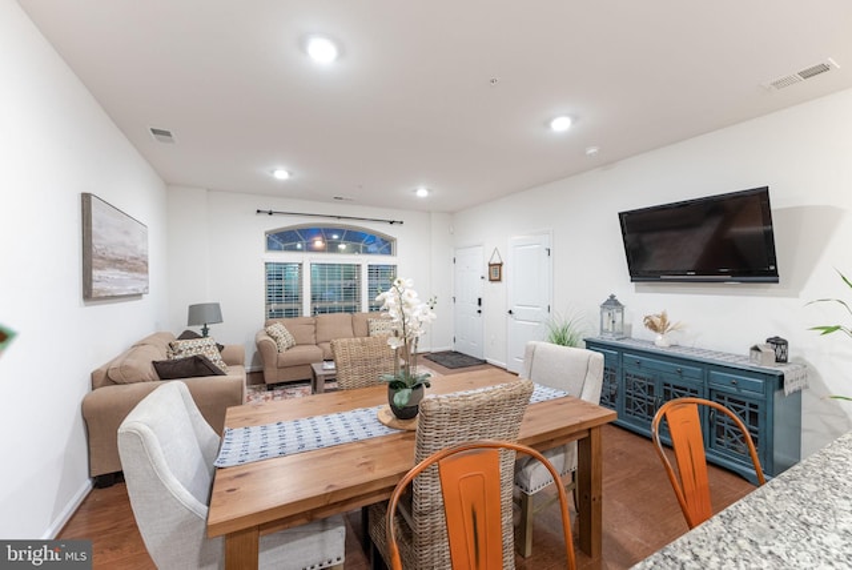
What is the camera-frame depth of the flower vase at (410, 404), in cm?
164.2
